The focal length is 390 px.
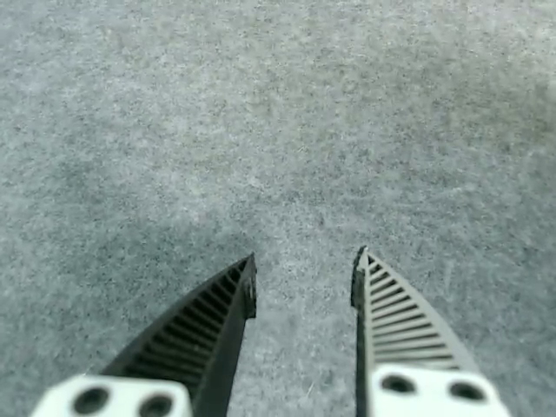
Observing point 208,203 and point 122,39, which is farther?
point 122,39

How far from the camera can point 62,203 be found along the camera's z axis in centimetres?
21.6

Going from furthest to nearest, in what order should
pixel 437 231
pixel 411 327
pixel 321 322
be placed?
1. pixel 437 231
2. pixel 321 322
3. pixel 411 327

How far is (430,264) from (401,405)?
5.25 inches

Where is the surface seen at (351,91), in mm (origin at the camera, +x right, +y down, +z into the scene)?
(47, -74, 251)

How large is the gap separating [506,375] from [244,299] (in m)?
0.129

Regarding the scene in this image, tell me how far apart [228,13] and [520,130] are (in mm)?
214

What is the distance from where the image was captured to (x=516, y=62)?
0.260 m

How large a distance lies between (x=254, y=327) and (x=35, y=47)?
0.827 feet

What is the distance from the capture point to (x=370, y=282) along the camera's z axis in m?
0.113

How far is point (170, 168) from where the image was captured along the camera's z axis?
227 millimetres

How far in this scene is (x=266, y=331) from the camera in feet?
0.590

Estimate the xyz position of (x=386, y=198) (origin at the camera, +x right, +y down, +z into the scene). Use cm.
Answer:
(5.9, -0.5, 21.3)

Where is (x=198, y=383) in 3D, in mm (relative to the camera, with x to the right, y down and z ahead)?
(-16, 36, 81)

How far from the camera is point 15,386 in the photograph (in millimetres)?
172

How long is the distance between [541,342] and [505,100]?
0.146 metres

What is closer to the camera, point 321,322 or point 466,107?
point 321,322

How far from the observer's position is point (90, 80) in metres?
0.261

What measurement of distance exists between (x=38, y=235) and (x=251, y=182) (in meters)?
0.115

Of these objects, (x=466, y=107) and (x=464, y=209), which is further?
(x=466, y=107)

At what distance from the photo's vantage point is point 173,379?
3.22 inches

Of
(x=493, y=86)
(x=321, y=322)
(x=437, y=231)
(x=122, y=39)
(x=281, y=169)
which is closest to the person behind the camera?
(x=321, y=322)

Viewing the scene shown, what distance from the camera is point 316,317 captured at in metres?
0.183
